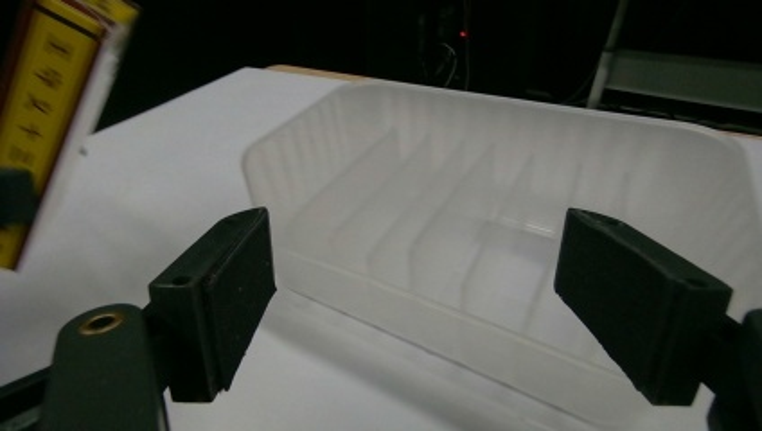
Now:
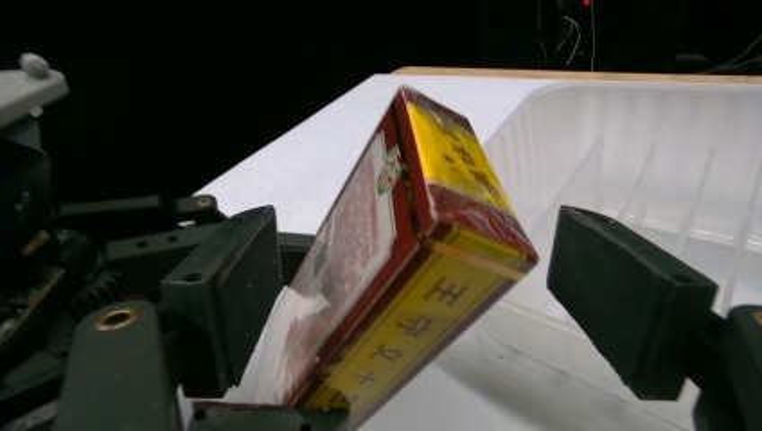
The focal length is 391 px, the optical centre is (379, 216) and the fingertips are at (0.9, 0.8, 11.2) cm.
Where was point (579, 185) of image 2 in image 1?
[371, 165]
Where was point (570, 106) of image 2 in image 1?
[372, 101]
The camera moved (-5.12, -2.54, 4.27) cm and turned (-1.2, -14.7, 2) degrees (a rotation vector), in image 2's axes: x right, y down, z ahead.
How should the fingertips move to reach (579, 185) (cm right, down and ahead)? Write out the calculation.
Match in image 1: (371, 165)
Lens distortion: small
With the camera's turn undone = (371, 165) rotated by (1.2, 14.7, -2) degrees = (471, 154)
Shift in x = 471 - 579 = -108 px
Pixels from centre = 471 - 379 = 92 px
Depth = (focal length * move right - pixels from centre * move ahead) / shift = (391 * (-5.12) - 92 * 4.27) / (-108) = (-2001.92 - 392.84) / (-108) = -2394.76 / (-108) = 22.2 cm
Right of the camera = (x - centre x) * depth / focal length = (579 - 379) * 22.2 / 391 = 11.4 cm
Down from the camera = (y - centre y) * depth / focal length = (185 - 216) * 22.2 / 391 = -1.8 cm
Offset = (right, down, depth) - fingertips = (11.4, -1.8, 22.2) - (0.9, 0.8, 11.2) = (10.5, -2.6, 11.0) cm
Is that point where the fingertips would close? no
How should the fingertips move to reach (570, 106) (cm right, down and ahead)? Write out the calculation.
Match in image 1: (372, 101)
Lens distortion: small
With the camera's turn undone = (372, 101) rotated by (1.2, 14.7, -2) degrees = (470, 87)
Shift in x = 470 - 570 = -100 px
Pixels from centre = 470 - 379 = 91 px
Depth = (focal length * move right - pixels from centre * move ahead) / shift = (391 * (-5.12) - 91 * 4.27) / (-100) = (-2001.92 - 388.57) / (-100) = -2390.49 / (-100) = 23.9 cm
Right of the camera = (x - centre x) * depth / focal length = (570 - 379) * 23.9 / 391 = 11.7 cm
Down from the camera = (y - centre y) * depth / focal length = (106 - 216) * 23.9 / 391 = -6.7 cm
Offset = (right, down, depth) - fingertips = (11.7, -6.7, 23.9) - (0.9, 0.8, 11.2) = (10.8, -7.5, 12.7) cm
Is that point where the fingertips would close? no
